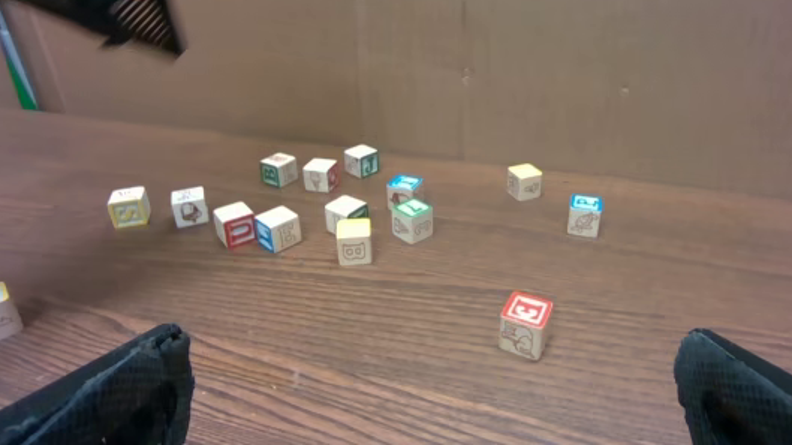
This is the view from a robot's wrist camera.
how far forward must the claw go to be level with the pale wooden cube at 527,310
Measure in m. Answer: 0.194
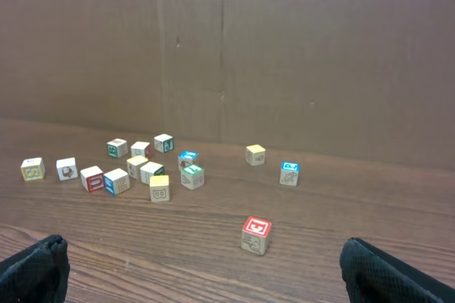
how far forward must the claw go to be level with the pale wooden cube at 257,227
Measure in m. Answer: 0.194
